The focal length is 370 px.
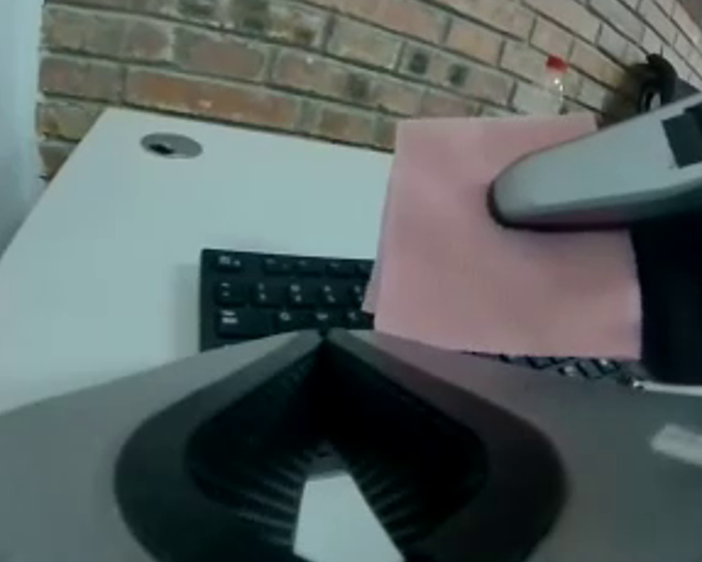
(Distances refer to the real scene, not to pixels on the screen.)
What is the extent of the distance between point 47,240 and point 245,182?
19.0cm

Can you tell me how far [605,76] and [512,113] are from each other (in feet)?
0.93

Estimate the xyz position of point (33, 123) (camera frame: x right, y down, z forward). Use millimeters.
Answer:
(-407, -172, 342)

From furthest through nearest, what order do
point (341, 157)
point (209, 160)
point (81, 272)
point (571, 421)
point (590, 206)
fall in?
point (341, 157)
point (209, 160)
point (81, 272)
point (590, 206)
point (571, 421)

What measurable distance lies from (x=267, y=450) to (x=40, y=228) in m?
0.23

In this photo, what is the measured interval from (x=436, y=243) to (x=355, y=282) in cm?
9.9

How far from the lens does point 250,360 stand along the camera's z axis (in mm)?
97

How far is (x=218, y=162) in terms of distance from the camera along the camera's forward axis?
0.36m

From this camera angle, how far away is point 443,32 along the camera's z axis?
0.46 m

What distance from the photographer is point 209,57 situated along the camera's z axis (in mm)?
372

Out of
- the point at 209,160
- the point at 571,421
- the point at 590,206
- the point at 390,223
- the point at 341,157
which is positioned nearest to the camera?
the point at 571,421

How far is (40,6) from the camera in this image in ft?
0.84

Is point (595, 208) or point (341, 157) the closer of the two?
point (595, 208)

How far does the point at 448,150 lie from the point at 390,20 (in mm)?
400

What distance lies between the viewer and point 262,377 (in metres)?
0.09

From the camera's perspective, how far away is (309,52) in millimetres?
412

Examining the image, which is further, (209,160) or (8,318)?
(209,160)

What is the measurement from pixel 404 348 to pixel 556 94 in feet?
1.80

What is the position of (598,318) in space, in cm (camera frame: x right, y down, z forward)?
(8.5, 1.7, 12.2)

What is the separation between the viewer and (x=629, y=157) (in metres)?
0.10

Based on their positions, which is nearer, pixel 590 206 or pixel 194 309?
pixel 590 206

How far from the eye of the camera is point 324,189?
38.7 cm

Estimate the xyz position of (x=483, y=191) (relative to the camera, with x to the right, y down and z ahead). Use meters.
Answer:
(0.052, -0.033, 0.140)
